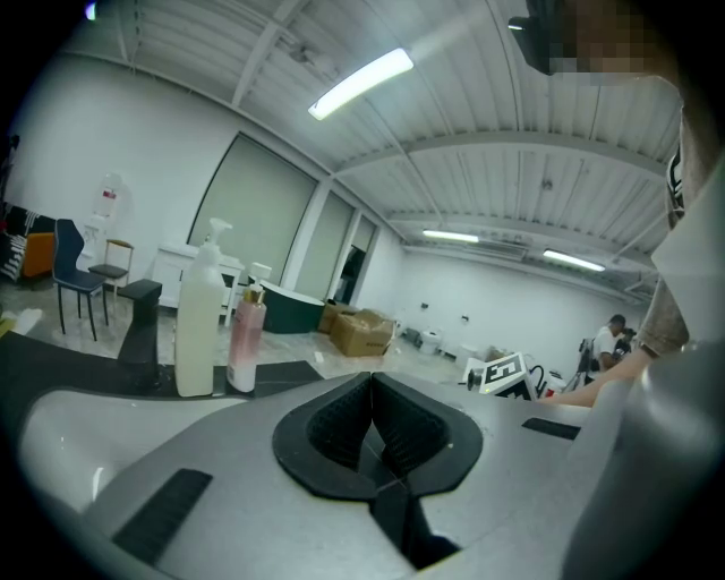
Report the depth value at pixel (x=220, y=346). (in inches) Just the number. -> 53.2
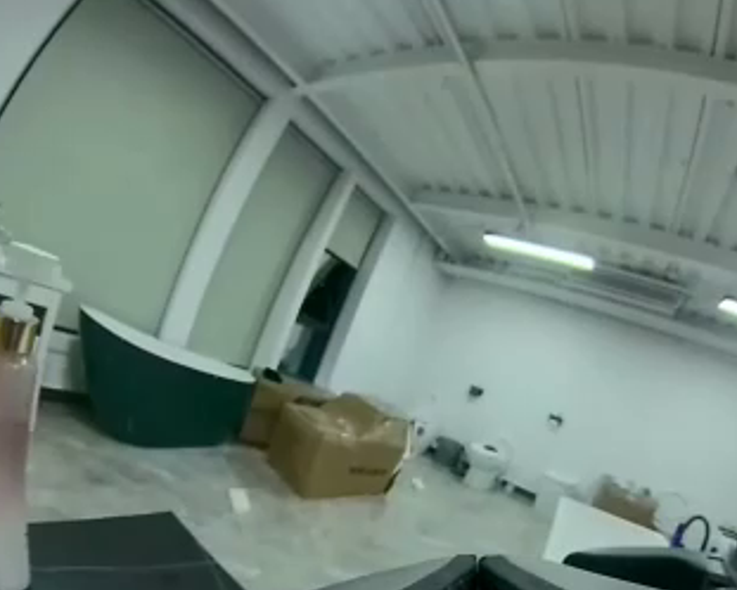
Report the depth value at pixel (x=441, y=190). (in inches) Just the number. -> 153.0
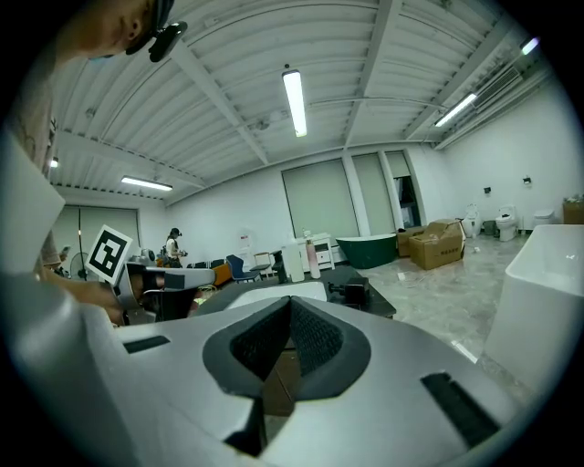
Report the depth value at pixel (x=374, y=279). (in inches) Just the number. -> 75.8
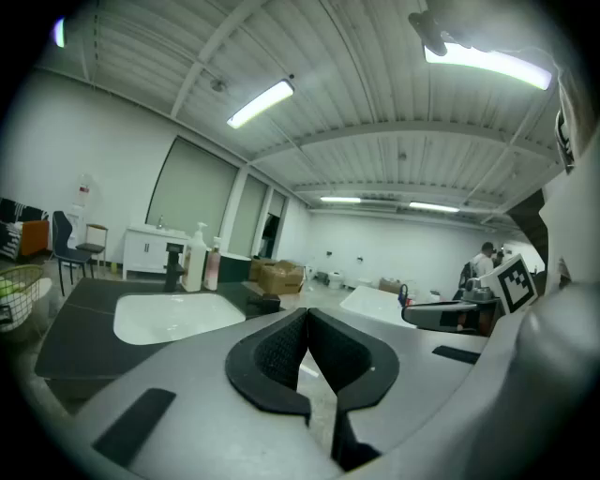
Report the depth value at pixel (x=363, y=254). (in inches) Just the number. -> 171.6
